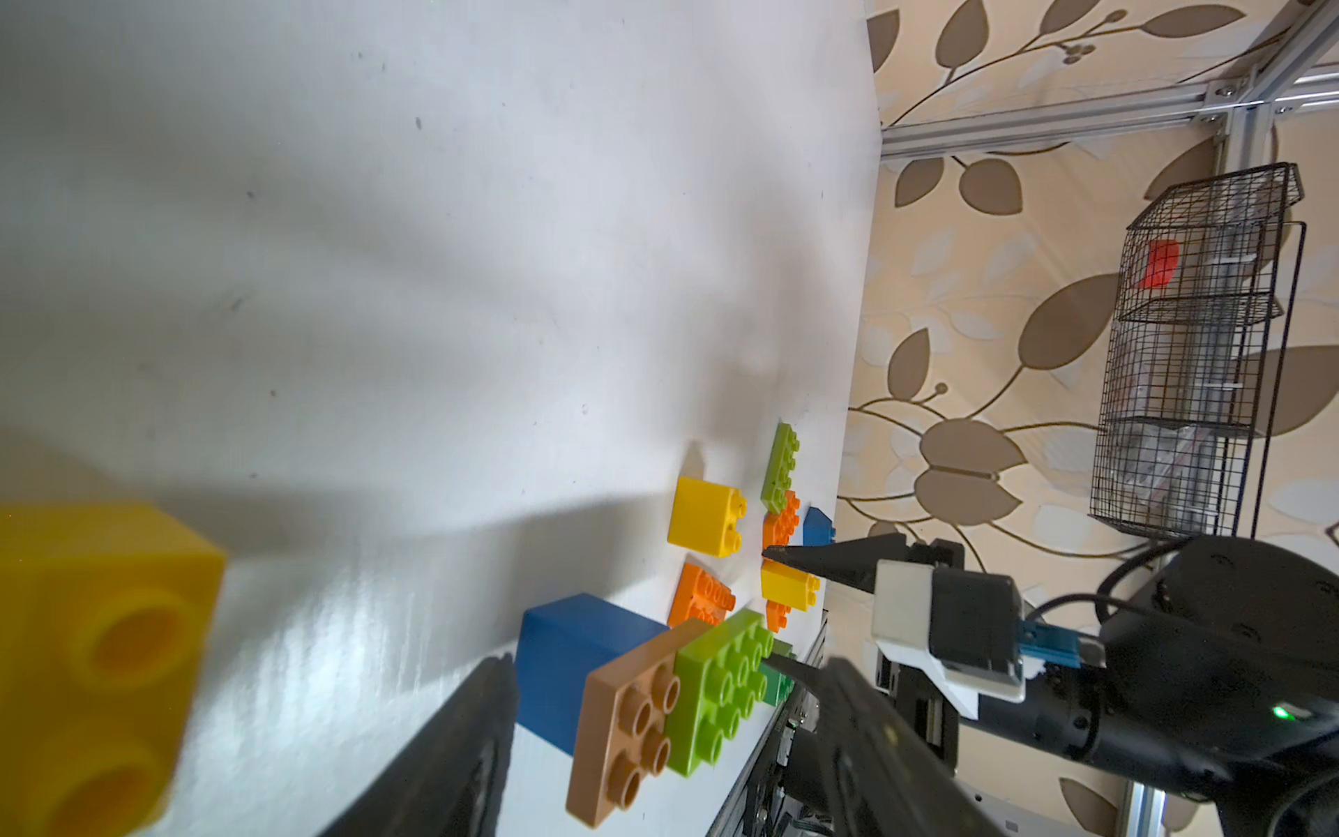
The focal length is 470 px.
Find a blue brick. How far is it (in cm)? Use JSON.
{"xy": [579, 632], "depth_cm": 14.3}
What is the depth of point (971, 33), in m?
0.542
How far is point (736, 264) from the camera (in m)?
0.266
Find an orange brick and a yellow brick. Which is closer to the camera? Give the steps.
Orange brick: pixel (704, 600), depth: about 25.7 cm
Yellow brick: pixel (708, 507), depth: about 22.5 cm
Depths: 22.5 < 25.7
Closer: yellow brick
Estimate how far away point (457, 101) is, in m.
0.108
